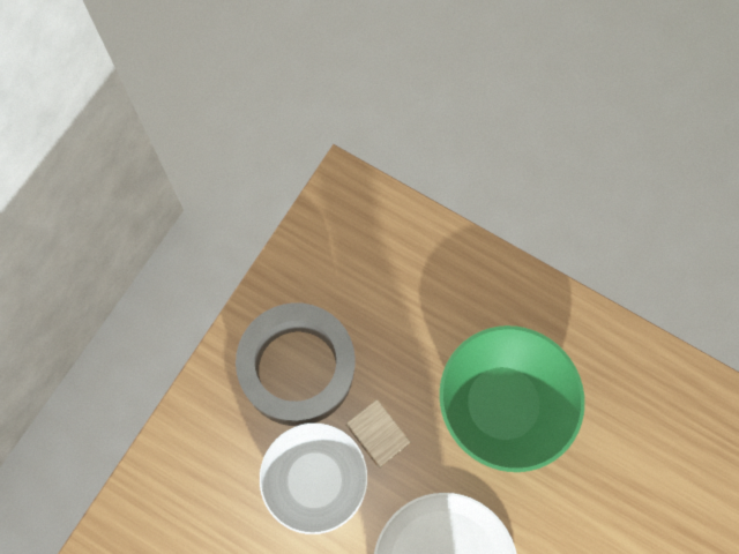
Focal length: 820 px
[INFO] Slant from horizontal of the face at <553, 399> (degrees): 51 degrees
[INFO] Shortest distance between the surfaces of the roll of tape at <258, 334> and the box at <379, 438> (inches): 0.7 in
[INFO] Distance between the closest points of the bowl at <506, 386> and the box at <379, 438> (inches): 1.5 in
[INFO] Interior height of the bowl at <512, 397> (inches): 1.6 in
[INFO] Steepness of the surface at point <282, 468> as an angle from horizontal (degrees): 48 degrees
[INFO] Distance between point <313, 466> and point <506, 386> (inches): 8.0 in
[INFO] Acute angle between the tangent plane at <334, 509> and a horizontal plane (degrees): 48 degrees
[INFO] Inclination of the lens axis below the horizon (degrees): 73 degrees
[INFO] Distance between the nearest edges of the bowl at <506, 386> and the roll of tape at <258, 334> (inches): 3.2 in
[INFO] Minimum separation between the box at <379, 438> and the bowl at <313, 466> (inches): 0.5 in
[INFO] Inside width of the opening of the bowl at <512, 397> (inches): 5.1 in
